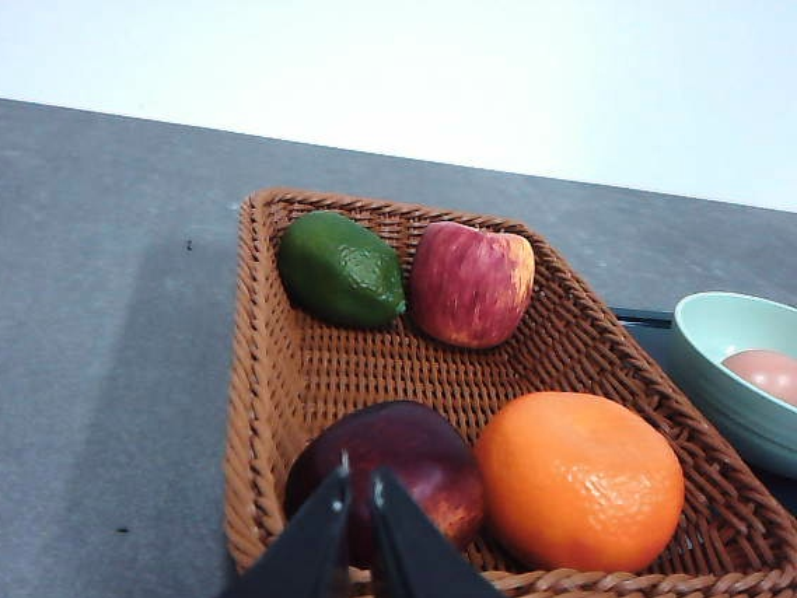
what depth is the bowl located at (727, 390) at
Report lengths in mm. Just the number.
318
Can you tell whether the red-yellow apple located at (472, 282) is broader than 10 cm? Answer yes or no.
no
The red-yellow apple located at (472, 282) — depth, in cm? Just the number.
34.0
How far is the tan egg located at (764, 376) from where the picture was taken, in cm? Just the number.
38.8
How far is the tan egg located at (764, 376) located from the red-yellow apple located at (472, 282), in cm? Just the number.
19.8
